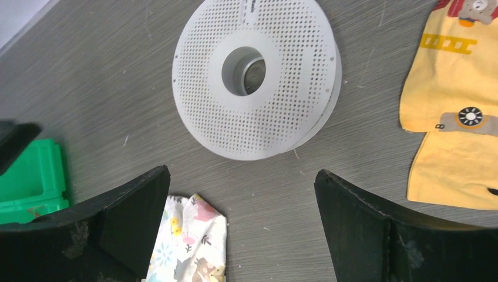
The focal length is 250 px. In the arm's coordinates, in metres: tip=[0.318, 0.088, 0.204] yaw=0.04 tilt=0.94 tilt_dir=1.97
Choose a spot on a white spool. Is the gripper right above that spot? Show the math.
White spool: pixel (251, 126)
Going straight down, the gripper lands at: (308, 156)
Error right in the image ≈ -0.049 m
Error up in the image ≈ 0.036 m
Image right, in the arm's axes = (cos(yaw), sin(yaw)) = (cos(0.04), sin(0.04)) = (0.999, 0.040)
Image up, in the arm's axes = (-sin(yaw), cos(yaw)) = (-0.040, 0.999)
Move = error right · image right + error up · image up = -0.049 · (0.999, 0.040) + 0.036 · (-0.040, 0.999) = (-0.050, 0.034) m
Goal = tip + move = (0.318, 0.088) + (-0.050, 0.034) = (0.268, 0.122) m
Length of the move = √((-0.050)² + 0.034²) = 0.060 m
Lined up (within 0.02 m)? 0.060 ≥ 0.02, so no
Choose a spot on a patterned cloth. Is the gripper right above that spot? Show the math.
Patterned cloth: pixel (189, 254)
Going straight down, the gripper lands at: (308, 156)
Error right in the image ≈ -0.162 m
Error up in the image ≈ -0.141 m
Image right, in the arm's axes = (cos(yaw), sin(yaw)) = (cos(0.04), sin(0.04)) = (0.999, 0.040)
Image up, in the arm's axes = (-sin(yaw), cos(yaw)) = (-0.040, 0.999)
Move = error right · image right + error up · image up = -0.162 · (0.999, 0.040) + (-0.141) · (-0.040, 0.999) = (-0.156, -0.147) m
Goal = tip + move = (0.318, 0.088) + (-0.156, -0.147) = (0.162, -0.059) m
Length of the move = √((-0.156)² + (-0.147)²) = 0.214 m
Lined up (within 0.02 m)? 0.214 ≥ 0.02, so no
